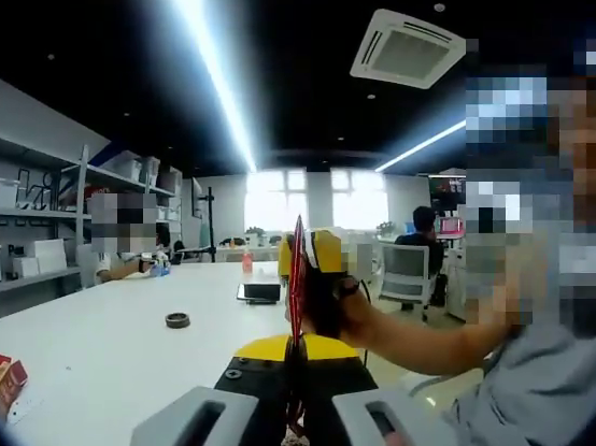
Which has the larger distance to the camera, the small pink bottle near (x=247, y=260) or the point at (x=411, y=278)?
The point at (x=411, y=278).
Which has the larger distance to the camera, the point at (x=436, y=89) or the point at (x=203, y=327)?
The point at (x=436, y=89).
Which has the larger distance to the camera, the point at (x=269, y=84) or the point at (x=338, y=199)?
The point at (x=338, y=199).
